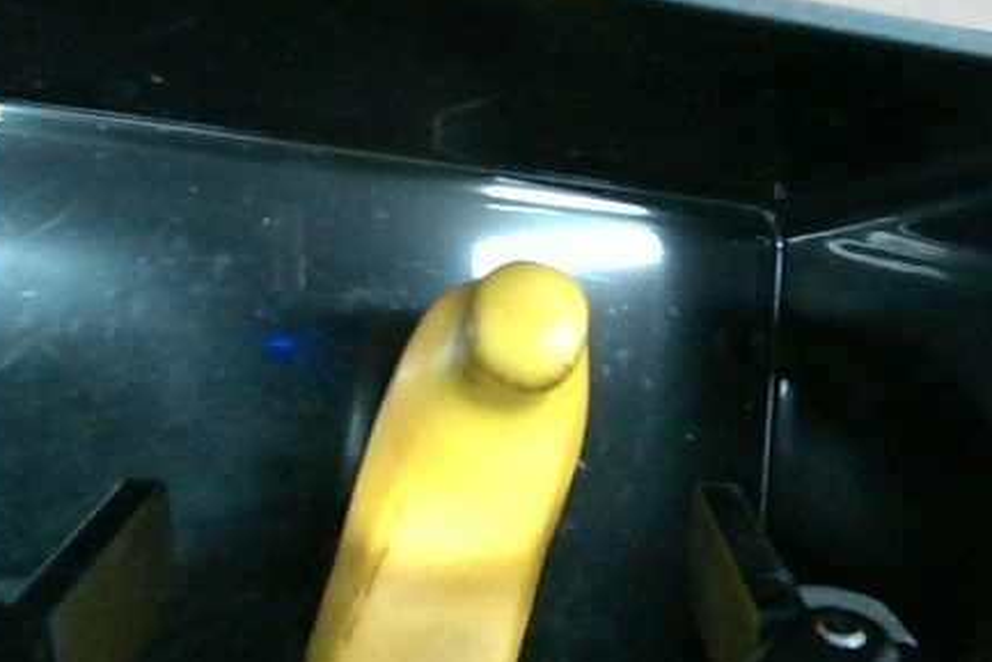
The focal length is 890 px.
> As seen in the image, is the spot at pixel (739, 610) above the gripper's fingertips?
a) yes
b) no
b
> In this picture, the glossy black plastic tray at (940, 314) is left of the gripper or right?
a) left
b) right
b
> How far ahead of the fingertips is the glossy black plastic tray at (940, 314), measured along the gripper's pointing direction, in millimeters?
9 millimeters
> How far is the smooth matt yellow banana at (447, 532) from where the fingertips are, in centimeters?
1.6 centimeters
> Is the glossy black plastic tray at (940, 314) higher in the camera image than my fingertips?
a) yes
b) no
a
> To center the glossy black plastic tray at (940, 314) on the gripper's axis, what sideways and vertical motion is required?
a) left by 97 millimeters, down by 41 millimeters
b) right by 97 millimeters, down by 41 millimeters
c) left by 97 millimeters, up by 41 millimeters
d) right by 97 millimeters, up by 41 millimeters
d
